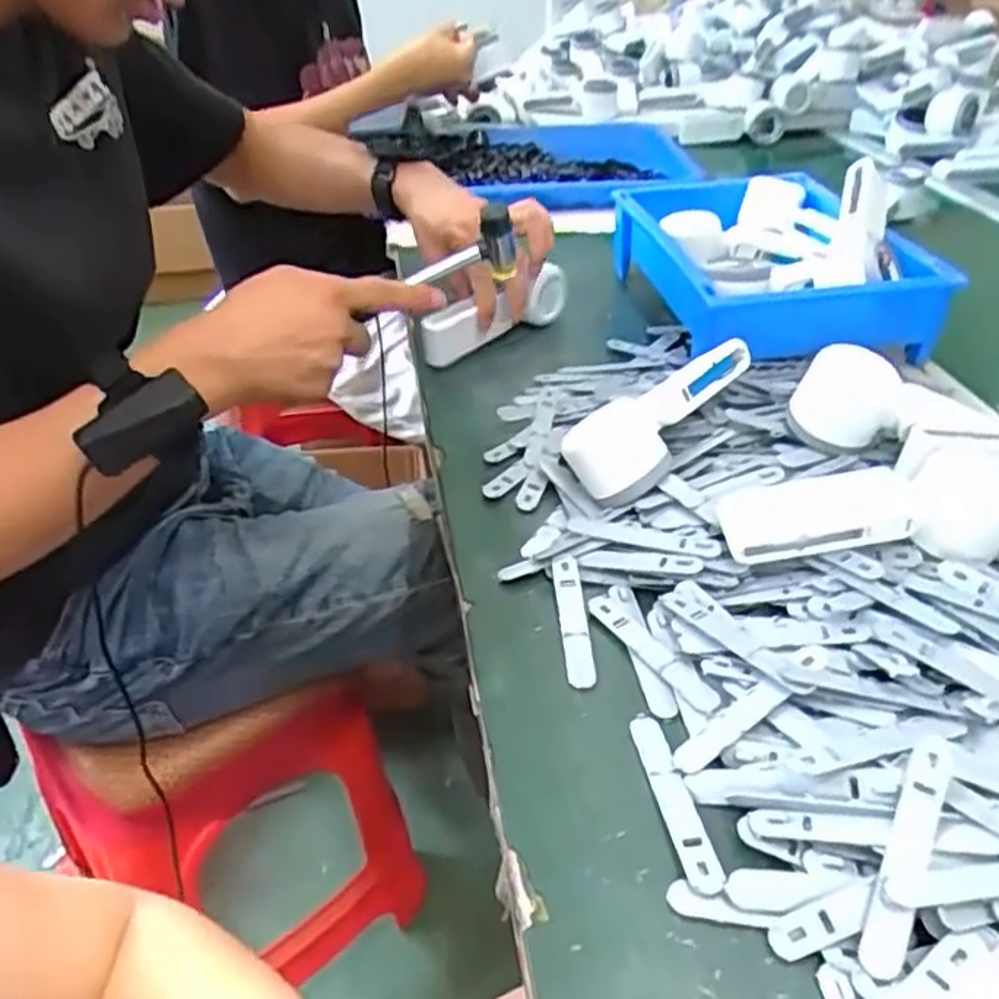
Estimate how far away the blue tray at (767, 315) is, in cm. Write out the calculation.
Endpoints: (615, 273), (966, 277)
Physical size: about 34.5 cm
Apparent size = sqrt((966 - 615)^2 + (277 - 273)^2) = 351 px
Focal length: about 820 px
Depth = focal length * physical size / apparent size = 820 * 34.5 / 351 = 80.6 cm
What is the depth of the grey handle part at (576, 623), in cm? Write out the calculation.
Endpoints: (563, 556), (584, 690)
Physical size: about 7.7 cm
Apparent size = sqrt((584 - 563)^2 + (690 - 556)^2) = 136 px
Depth = focal length * physical size / apparent size = 820 * 7.7 / 136 = 46.4 cm
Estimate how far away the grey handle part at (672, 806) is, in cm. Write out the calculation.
Endpoints: (640, 715), (713, 895)
Physical size: about 8.8 cm
Apparent size = sqrt((713 - 640)^2 + (895 - 715)^2) = 194 px
Depth = focal length * physical size / apparent size = 820 * 8.8 / 194 = 37.2 cm
